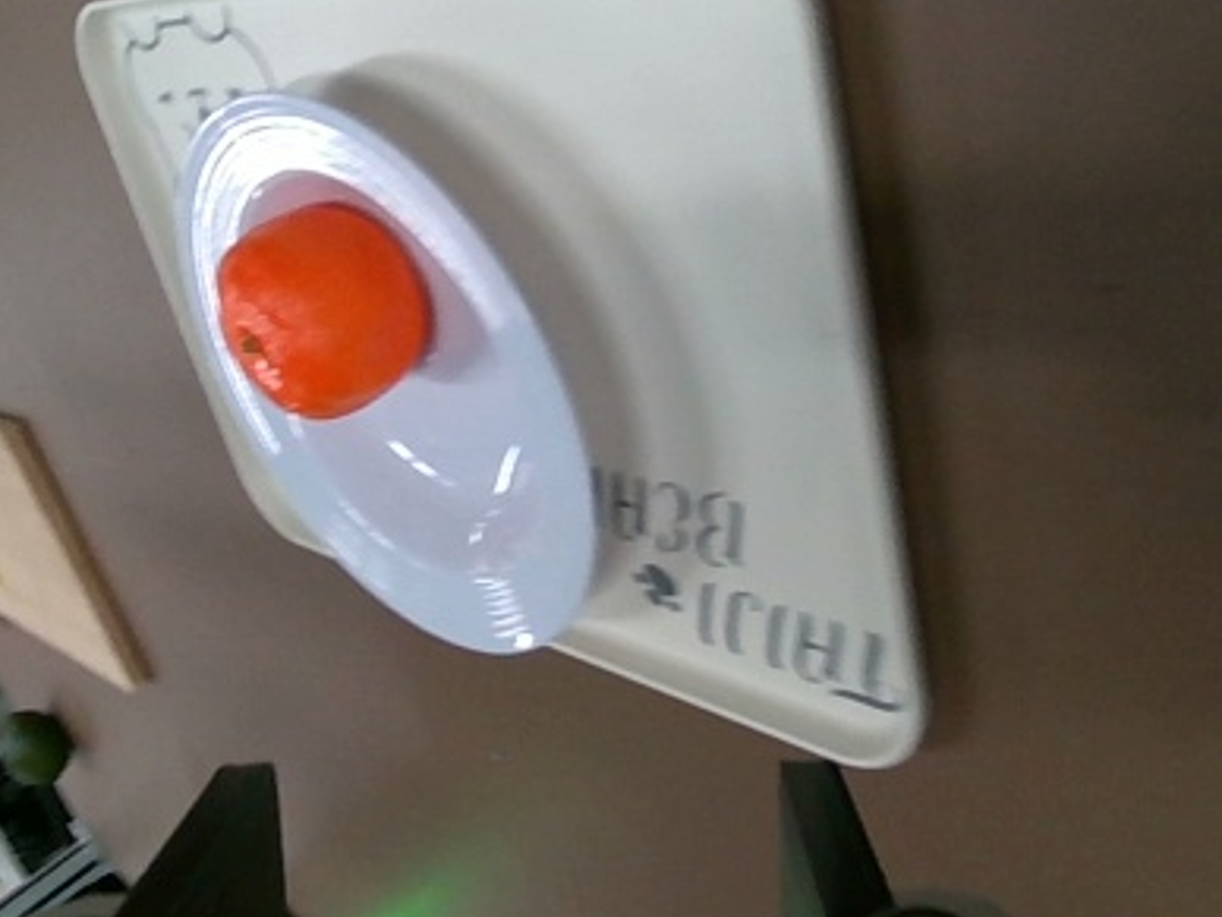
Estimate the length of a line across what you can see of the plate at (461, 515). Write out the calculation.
Actual size ≈ 22.4 cm
Opposite edges: (218, 114), (551, 641)
Apparent size = √((551 - 218)² + (641 - 114)²) = 623 px
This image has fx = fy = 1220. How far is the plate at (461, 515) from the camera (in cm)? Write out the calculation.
Depth = focal length × actual size / apparent size = 1220 × 22.4 / 623 = 43.9 cm
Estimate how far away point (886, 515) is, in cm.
33.6
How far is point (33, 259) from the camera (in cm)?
72.6
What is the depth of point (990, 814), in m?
0.369
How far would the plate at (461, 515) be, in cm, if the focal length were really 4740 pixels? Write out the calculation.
Depth = focal length × actual size / apparent size = 4740 × 22.4 / 623 = 170.4 cm
